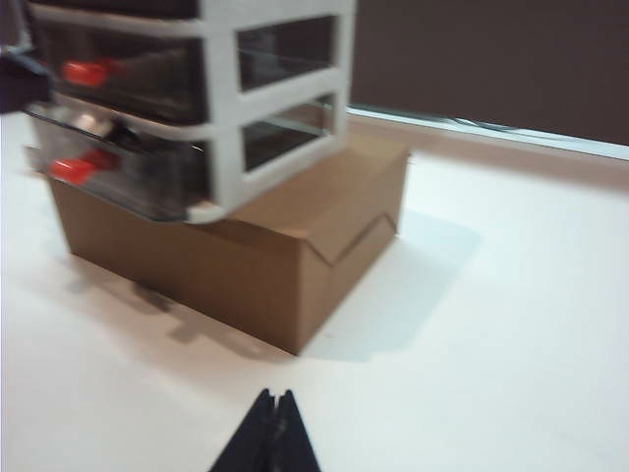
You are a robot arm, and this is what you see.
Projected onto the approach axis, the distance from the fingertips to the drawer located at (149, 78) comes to 17.0 cm.
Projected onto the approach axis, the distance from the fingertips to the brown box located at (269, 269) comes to 15.2 cm.
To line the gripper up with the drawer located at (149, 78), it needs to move 8.0 cm to the left.
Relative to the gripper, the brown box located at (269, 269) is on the left.
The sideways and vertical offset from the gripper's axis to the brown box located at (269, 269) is 2.4 cm to the left and 7.5 cm down.
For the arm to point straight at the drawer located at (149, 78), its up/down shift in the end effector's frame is 3.1 cm up.
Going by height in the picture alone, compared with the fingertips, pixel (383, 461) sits lower.
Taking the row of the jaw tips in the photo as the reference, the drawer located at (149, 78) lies above it.
